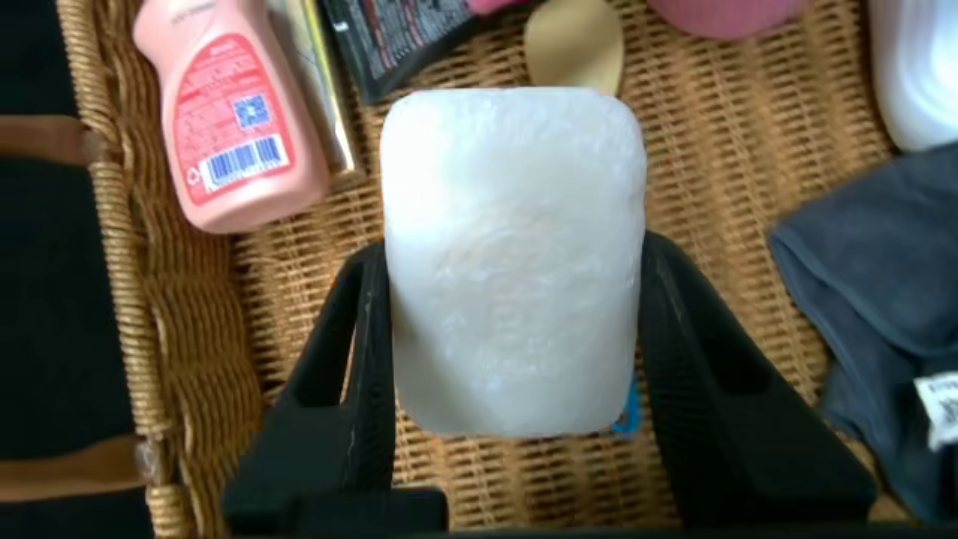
(1) What would a ruler say the white rounded soap-like block at 514,163 is, lengthwise? In cm, please. No need to be exact. Answer in JSON.
Solution: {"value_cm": 8}
(2) How broad is the white rounded soap-like block at 514,163? In cm, please. No need to be exact. Answer in JSON.
Solution: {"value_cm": 5}
(3) What's the depth to the white rounded soap-like block at 514,163? In cm, please. No need to be exact. Answer in JSON.
Solution: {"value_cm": 10}
(4) how far away is the pink bottle at 247,162 from the camera in this shot
In cm, please. No need to be exact. Answer in JSON.
Solution: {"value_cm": 17}
